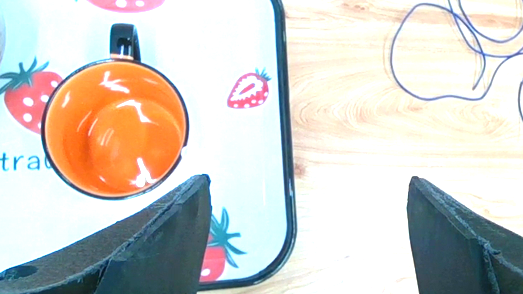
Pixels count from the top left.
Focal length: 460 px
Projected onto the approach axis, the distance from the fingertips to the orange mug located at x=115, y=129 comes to 149 millimeters.
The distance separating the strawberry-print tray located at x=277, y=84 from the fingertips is 260 millimeters.
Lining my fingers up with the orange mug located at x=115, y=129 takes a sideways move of 154 millimeters to the left.
